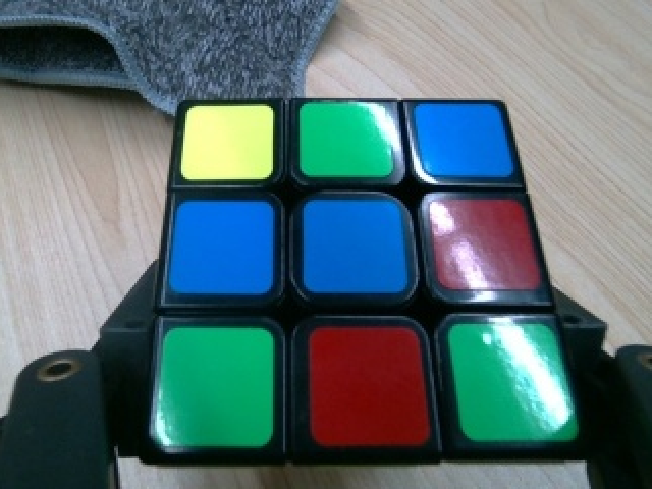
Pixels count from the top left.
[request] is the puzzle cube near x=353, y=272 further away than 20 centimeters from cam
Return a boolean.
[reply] false
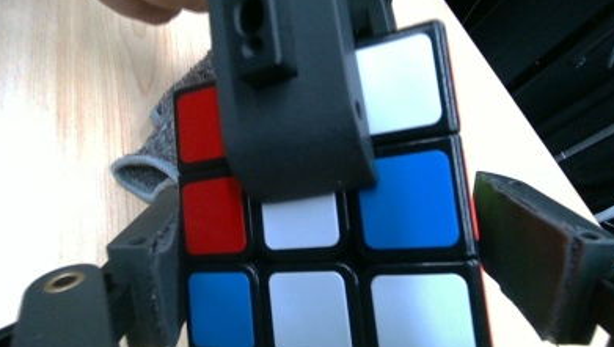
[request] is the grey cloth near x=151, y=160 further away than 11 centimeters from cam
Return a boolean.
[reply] true
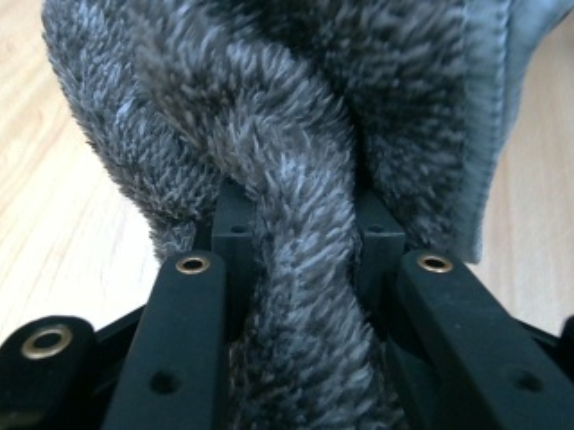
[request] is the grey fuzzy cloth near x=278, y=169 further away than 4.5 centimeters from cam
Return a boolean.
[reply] true
